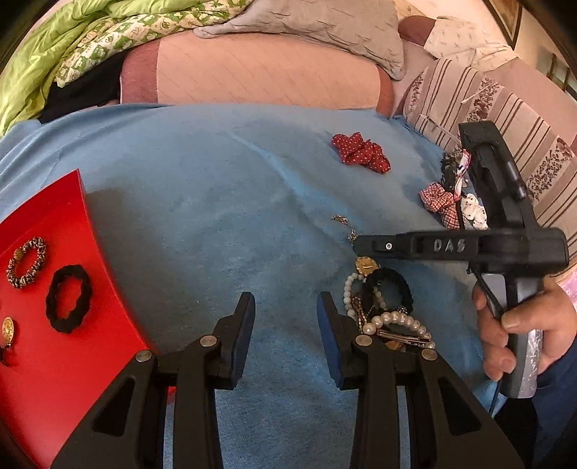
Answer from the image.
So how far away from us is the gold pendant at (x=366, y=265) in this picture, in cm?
approximately 20.0 centimeters
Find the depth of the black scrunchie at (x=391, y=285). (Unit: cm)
approximately 19.3 centimeters
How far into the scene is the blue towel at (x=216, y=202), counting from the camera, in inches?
approximately 8.2 inches
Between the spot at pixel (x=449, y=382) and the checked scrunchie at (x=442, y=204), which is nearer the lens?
the spot at pixel (x=449, y=382)
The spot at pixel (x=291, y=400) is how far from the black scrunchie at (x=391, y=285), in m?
approximately 0.138 meters
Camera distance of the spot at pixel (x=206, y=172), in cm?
approximately 23.4 centimeters
